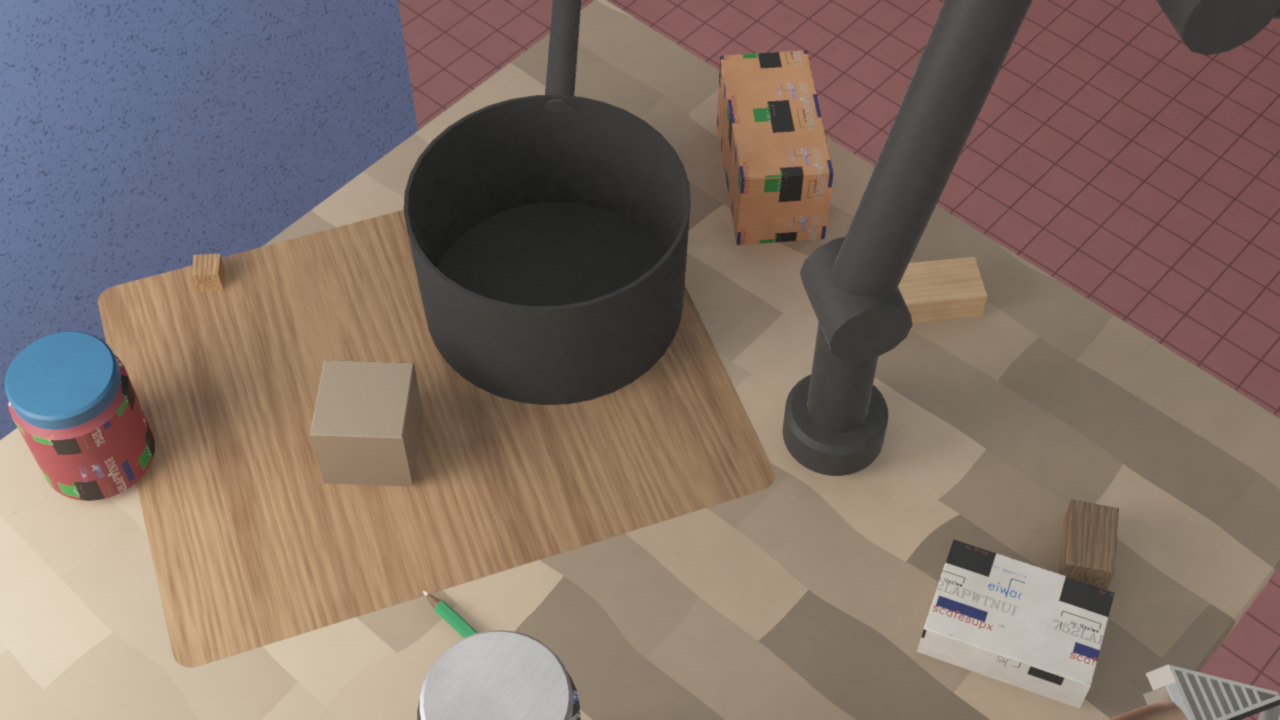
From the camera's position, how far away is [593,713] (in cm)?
105.8

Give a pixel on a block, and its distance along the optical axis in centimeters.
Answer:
[1089,543], 109.8 centimeters

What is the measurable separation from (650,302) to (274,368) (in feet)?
0.94

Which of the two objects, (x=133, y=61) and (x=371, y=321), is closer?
(x=371, y=321)

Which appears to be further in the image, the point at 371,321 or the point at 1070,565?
the point at 371,321

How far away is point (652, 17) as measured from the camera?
2.54 meters

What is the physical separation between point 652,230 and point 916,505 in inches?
11.80

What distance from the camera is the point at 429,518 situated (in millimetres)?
1143

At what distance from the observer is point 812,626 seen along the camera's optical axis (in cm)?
109.4

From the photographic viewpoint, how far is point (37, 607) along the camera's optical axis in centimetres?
110.3

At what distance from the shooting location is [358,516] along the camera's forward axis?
114.4cm

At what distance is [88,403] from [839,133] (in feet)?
4.96

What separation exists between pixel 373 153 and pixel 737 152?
2.348ft

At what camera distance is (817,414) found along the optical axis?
113.5 centimetres

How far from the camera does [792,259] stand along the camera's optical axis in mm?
1278

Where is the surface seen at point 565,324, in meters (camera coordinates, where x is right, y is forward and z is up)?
(-0.050, 1.119, 0.024)

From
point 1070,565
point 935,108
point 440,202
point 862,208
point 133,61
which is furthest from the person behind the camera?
point 133,61

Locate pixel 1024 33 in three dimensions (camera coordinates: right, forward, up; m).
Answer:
(0.580, 2.519, 0.493)
